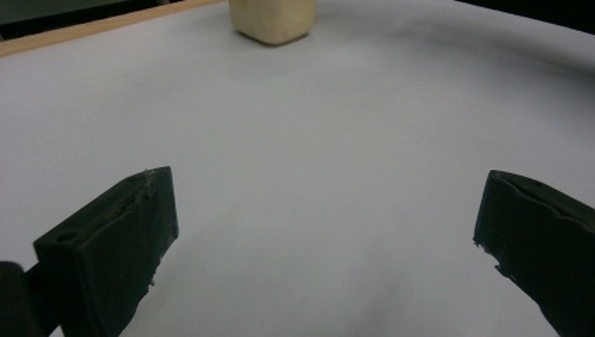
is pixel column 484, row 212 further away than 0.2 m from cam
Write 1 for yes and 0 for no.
0
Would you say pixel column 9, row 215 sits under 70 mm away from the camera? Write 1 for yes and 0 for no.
0
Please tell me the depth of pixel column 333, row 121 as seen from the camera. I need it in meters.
0.253 m
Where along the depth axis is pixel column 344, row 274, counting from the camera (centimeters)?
15.7 cm
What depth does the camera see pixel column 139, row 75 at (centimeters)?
28.7 cm
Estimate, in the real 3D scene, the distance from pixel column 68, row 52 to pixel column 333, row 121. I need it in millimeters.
282 mm
